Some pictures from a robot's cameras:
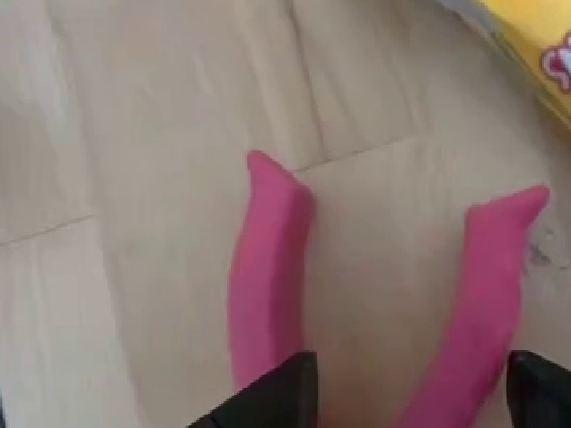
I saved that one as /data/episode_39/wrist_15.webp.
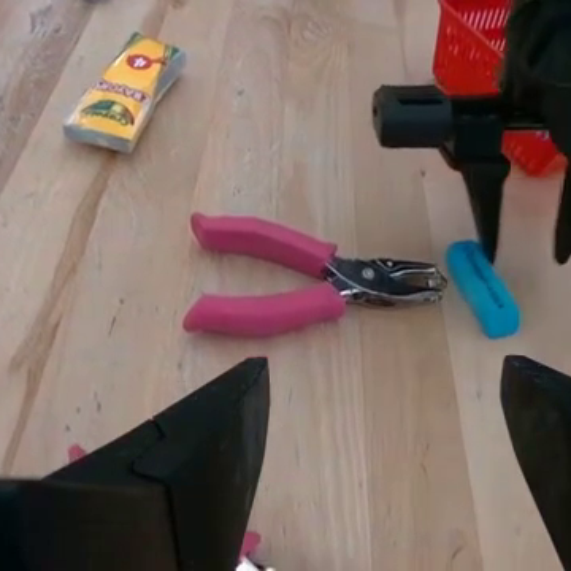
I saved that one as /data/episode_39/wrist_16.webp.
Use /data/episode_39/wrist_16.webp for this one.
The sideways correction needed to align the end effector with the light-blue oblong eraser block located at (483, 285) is 6.9 cm right.
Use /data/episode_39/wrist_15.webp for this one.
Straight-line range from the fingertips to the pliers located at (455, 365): 1.0 cm.
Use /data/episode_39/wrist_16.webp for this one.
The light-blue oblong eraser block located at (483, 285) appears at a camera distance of 28.0 cm.
